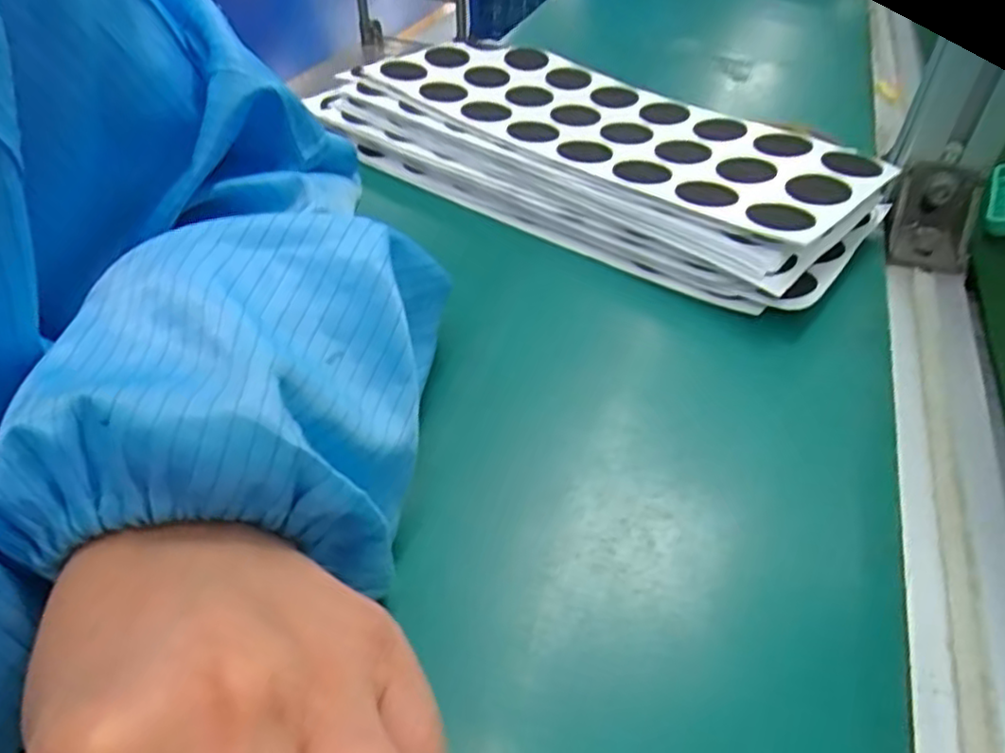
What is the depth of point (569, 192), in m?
0.37
